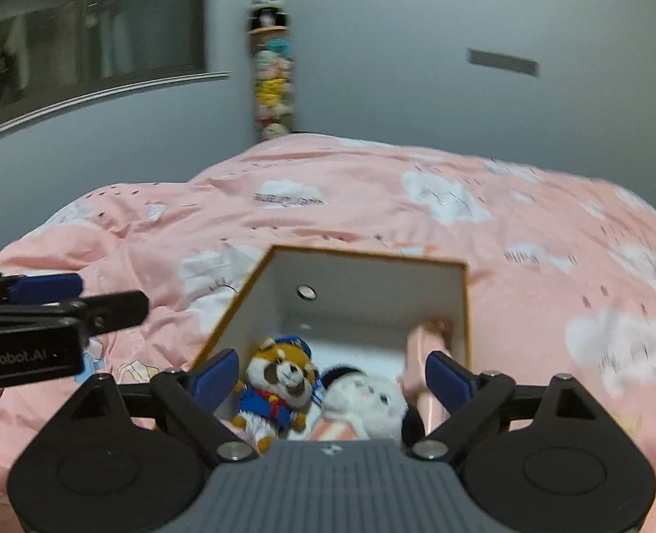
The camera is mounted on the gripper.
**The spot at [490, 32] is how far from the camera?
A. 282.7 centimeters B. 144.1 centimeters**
B

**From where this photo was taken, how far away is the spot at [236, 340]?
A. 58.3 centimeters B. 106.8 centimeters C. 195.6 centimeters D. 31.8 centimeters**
D

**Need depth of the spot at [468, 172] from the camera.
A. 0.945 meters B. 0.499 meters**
A

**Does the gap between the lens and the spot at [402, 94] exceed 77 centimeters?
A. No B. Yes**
B

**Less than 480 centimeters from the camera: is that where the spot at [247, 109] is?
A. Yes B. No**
A

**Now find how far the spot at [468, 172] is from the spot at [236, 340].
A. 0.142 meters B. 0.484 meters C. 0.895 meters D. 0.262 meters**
C

